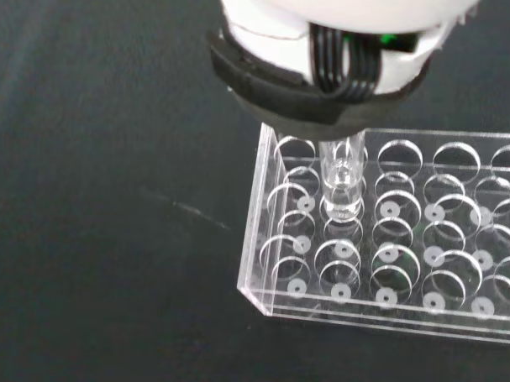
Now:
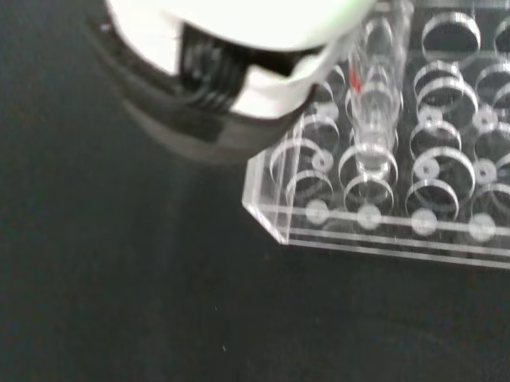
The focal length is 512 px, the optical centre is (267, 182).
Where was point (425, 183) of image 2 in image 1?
[385, 267]
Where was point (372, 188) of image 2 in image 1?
[343, 269]
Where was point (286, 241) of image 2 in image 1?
[271, 314]
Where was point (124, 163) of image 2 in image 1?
[133, 246]
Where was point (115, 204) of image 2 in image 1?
[124, 282]
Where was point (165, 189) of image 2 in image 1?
[168, 269]
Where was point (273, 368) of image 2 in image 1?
out of view
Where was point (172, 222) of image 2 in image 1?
[174, 299]
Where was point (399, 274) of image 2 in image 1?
[365, 344]
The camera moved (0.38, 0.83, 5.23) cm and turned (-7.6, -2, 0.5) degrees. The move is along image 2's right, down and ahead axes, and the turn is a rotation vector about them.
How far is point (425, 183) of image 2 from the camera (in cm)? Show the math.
In image 1: (385, 267)
Lens distortion: small
With the camera's turn undone = (385, 267) rotated by (7.6, 2, -0.5) degrees = (403, 198)
Disparity in x = 403 − 425 = -22 px
Pixels from centre = 403 − 267 = 136 px
Depth = (focal length × move right − pixels from centre × move ahead) ÷ disparity = (512 × 0.38 − 136 × 5.23) ÷ (-22) = (194.56 − 711.28) ÷ (-22) = -516.72 ÷ (-22) = 23.5 cm
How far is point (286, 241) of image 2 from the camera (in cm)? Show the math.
In image 1: (271, 314)
Lens distortion: small
With the camera's turn undone = (271, 314) rotated by (7.6, 2, -0.5) degrees = (289, 244)
Disparity in x = 289 − 286 = 3 px, too small to triangulate
Depth ≈ 23.8 cm
